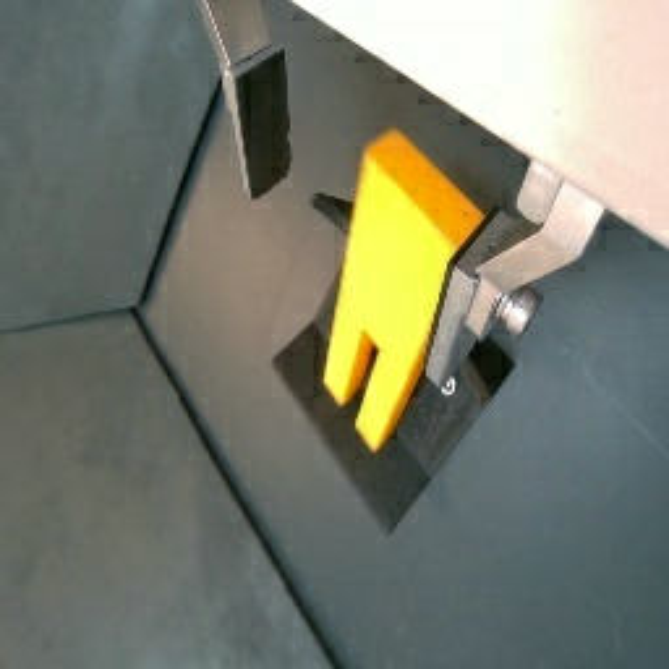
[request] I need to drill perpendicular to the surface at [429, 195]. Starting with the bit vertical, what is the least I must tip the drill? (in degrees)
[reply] ~49°
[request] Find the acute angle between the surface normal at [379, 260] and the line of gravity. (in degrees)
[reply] ~37°
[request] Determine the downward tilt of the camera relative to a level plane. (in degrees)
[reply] ~59°
